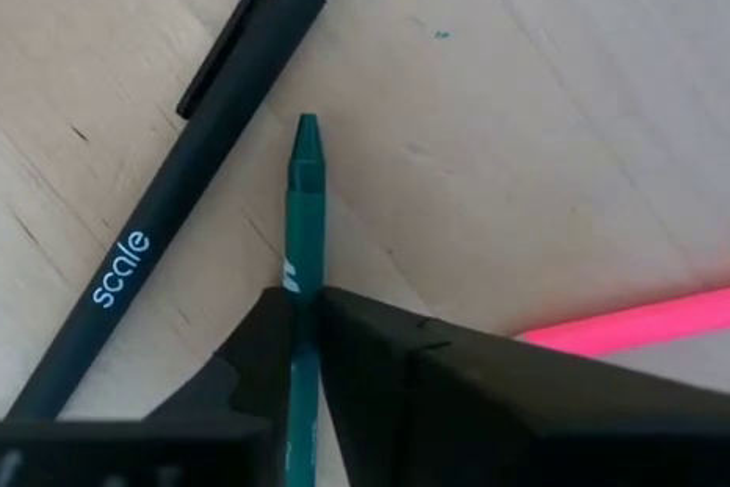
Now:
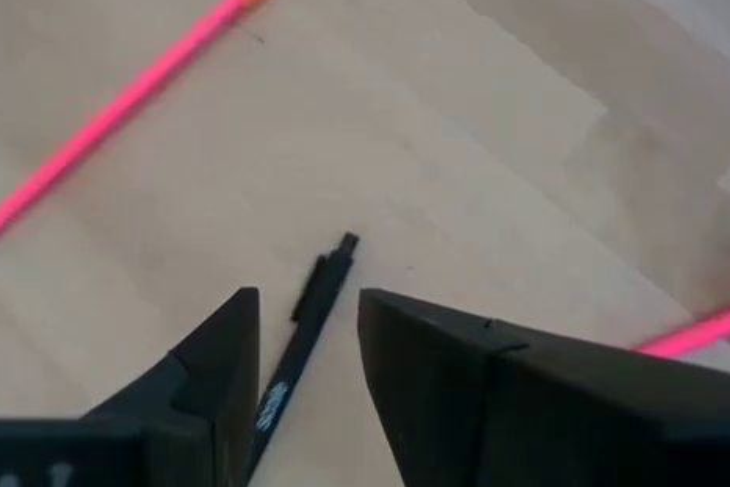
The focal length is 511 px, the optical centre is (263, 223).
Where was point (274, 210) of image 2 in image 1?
out of view
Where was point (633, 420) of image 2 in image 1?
on the gripper
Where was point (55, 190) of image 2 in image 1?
out of view
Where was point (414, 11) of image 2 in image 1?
out of view
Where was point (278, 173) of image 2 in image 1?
out of view
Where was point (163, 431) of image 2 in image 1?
on the gripper
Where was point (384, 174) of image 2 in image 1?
out of view
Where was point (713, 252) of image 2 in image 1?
out of view
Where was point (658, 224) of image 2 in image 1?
out of view
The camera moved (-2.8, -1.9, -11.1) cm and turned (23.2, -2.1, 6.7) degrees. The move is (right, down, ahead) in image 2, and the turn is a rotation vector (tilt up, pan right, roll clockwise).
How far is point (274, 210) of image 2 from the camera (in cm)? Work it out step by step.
Same point in image 1: out of view, so can't triangulate
Estimated depth ~ 22.0 cm
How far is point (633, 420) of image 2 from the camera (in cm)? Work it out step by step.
Same point in image 1: it moves with the camera, so can't triangulate
Estimated depth ~ 4.0 cm
